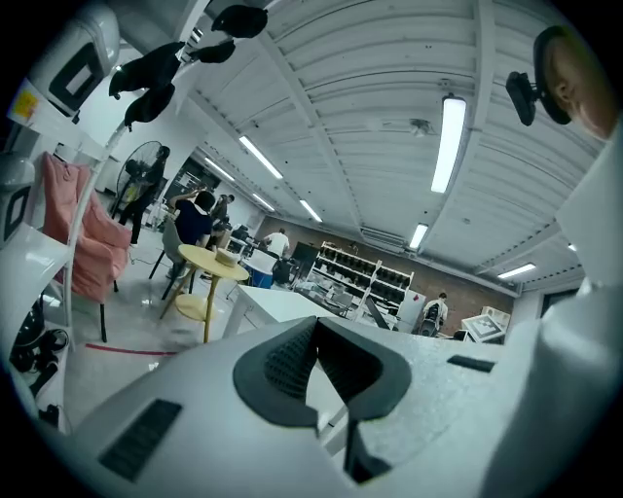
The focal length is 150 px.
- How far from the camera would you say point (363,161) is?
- 2.16 m
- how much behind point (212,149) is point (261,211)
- 2.21 m
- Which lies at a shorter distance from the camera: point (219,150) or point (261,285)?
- point (261,285)
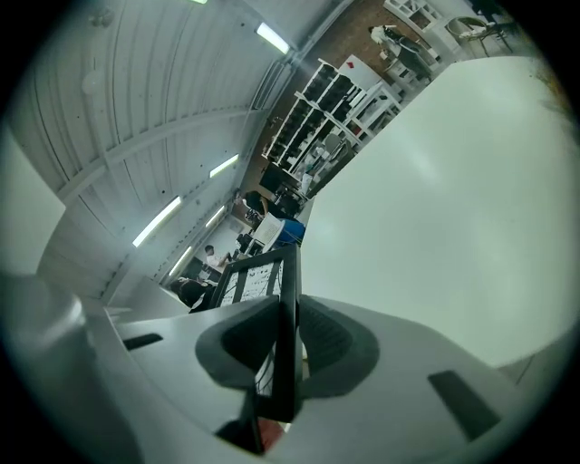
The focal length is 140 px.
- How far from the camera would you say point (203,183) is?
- 3.42 m
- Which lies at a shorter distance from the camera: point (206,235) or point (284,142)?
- point (284,142)
